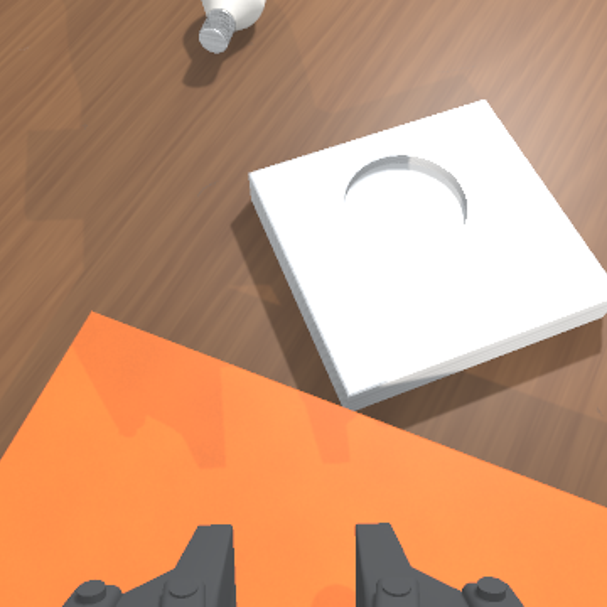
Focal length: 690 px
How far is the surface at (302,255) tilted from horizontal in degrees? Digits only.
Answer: 0
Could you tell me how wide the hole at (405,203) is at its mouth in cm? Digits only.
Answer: 4
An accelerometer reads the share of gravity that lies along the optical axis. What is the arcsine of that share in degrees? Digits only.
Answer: 62
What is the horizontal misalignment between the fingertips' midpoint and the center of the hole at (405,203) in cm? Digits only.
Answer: 13
